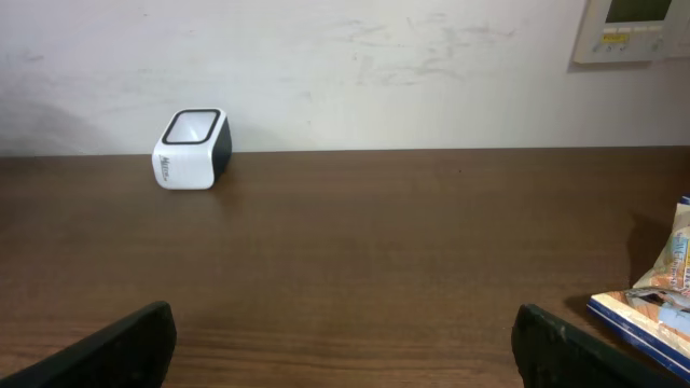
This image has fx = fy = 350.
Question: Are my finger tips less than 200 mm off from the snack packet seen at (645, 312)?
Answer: Nope

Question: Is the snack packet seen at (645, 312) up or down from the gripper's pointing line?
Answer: Down

